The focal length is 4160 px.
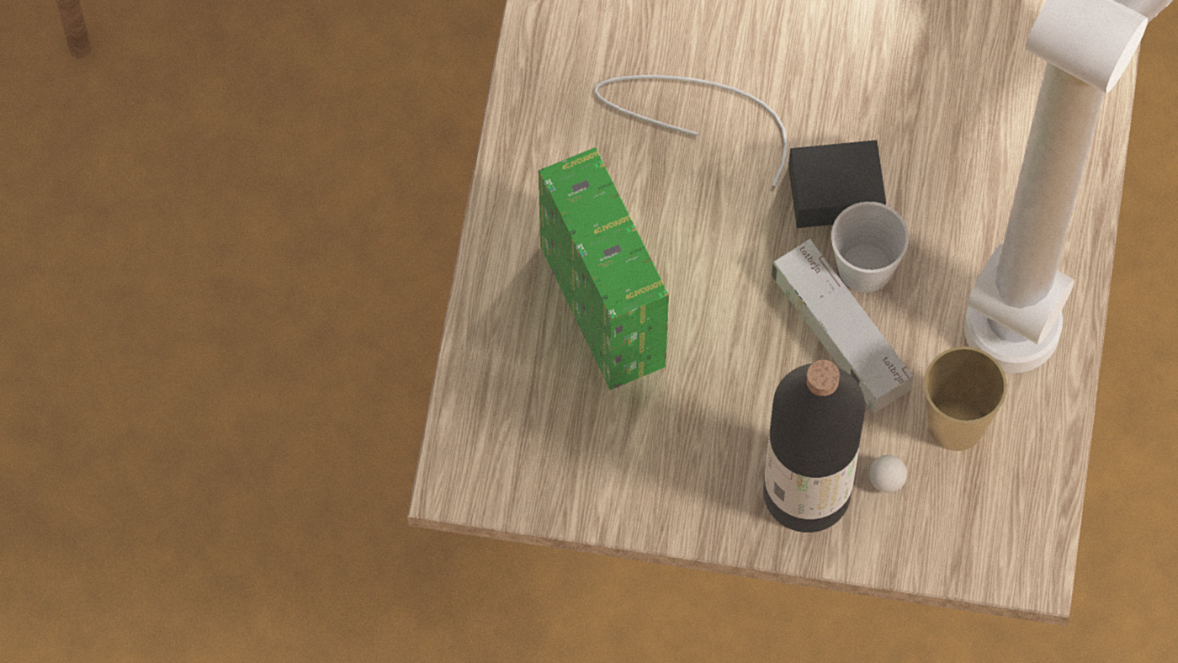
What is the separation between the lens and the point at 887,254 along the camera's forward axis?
424.9 cm

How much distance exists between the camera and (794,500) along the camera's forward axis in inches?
160.08

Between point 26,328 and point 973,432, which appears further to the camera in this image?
point 26,328

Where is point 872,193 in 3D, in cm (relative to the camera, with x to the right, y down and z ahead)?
(28.9, -14.0, 423.5)

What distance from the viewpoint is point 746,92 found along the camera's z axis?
14.192 feet

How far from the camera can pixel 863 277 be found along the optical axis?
418.5cm

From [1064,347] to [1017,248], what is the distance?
0.257 metres

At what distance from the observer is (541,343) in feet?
13.848

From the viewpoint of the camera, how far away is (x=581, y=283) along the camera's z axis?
4.109m

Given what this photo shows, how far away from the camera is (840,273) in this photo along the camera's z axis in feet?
13.902

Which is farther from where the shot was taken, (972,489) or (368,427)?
(368,427)

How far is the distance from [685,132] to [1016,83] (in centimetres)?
35.0

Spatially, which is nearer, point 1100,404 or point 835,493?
point 835,493

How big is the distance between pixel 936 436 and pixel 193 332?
1.199 meters

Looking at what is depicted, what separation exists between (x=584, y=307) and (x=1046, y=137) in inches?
23.14

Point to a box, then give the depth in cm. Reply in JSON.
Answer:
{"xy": [841, 325], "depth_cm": 418.7}

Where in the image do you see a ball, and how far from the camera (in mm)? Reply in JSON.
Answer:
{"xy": [888, 474], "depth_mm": 4128}

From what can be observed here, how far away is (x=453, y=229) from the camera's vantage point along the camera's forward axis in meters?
5.077

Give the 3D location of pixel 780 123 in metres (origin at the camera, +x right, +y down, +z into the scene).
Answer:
(0.198, -0.216, 4.312)
